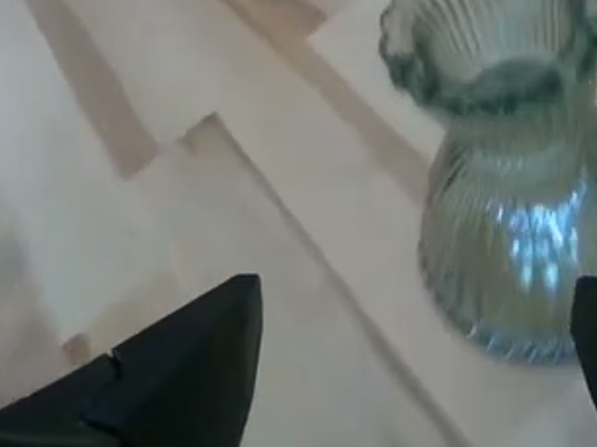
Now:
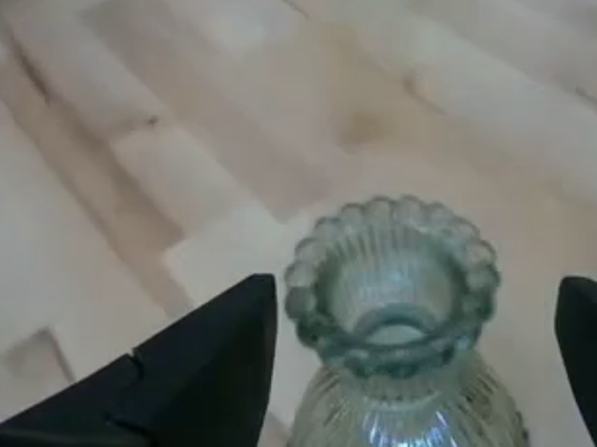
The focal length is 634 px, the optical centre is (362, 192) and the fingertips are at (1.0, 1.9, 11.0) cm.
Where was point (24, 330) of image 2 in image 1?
[194, 117]
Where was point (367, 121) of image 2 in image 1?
out of view
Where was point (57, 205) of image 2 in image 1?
[206, 7]
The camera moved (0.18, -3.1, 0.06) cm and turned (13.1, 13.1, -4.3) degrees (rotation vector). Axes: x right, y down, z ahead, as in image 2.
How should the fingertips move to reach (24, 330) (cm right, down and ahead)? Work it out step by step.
Match in image 1: (194, 117)
Lens distortion: small
With the camera's turn undone = (194, 117) rotated by (-13.1, -13.1, 4.3) degrees = (27, 244)
Parallax in y = 244 - 330 = -86 px
Pixels from centre = 244 - 192 = 52 px
Depth = (focal length * move down - pixels from centre * move ahead) / parallax = (634 * (-3.1) - 52 * 0.06) / (-86) = (-1965.4 - 3.12) / (-86) = -1968.52 / (-86) = 22.9 cm
Right of the camera = (x - centre x) * depth / focal length = (24 - 362) * 22.9 / 634 = -12.2 cm
Down from the camera = (y - centre y) * depth / focal length = (330 - 192) * 22.9 / 634 = 5.0 cm
From the fingertips = (right, down, depth) - fingertips = (-12.2, 5.0, 22.9) - (1.0, 1.9, 11.0) = (-13.2, 3.1, 11.9) cm
If I closed now, would that point be between the fingertips? no
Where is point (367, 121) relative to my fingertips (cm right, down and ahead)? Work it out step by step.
Match in image 1: out of view, so can't triangulate
Depth by eye: about 27.9 cm
Right of the camera = (x - centre x) * depth / focal length = (367 - 362) * 27.9 / 634 = 0.2 cm
Down from the camera = (y - centre y) * depth / focal length = (121 - 192) * 27.9 / 634 = -3.1 cm
From the fingertips = (right, down, depth) - fingertips = (0.2, -3.1, 27.9) - (1.0, 1.9, 11.0) = (-0.8, -5.0, 16.9) cm
If I closed now, would that point be between the fingertips? no
